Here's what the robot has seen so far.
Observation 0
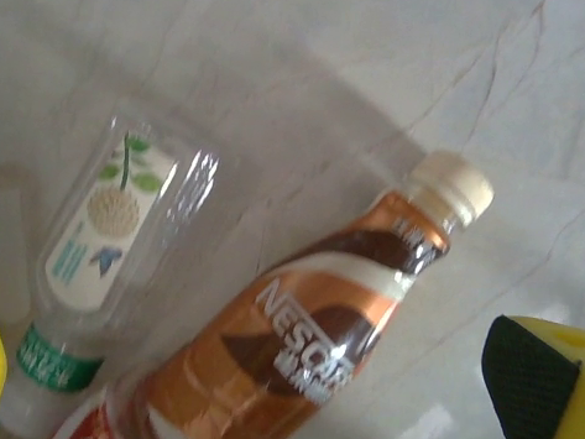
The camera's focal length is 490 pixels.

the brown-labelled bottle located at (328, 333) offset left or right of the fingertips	0.033 m right
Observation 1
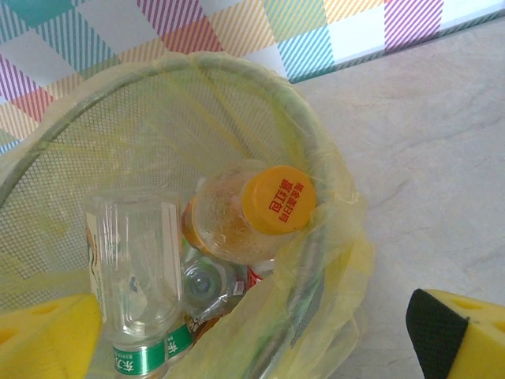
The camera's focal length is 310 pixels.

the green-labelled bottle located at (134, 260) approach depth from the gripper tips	0.100 m
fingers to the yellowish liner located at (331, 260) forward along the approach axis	0.042 m
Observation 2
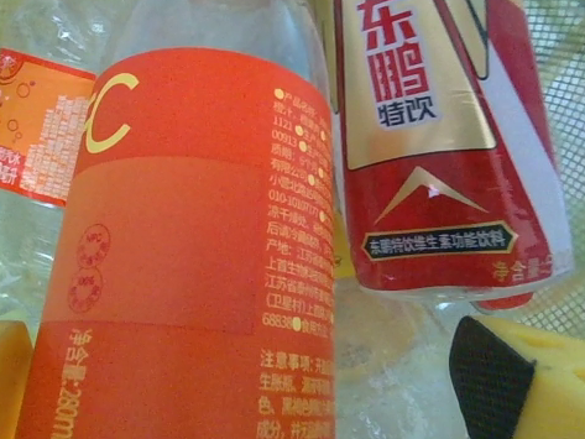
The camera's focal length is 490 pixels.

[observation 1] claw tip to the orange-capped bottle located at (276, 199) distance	0.056 m
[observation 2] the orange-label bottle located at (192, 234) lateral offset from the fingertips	0.009 m left
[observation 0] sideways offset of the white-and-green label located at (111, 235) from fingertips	0.054 m left
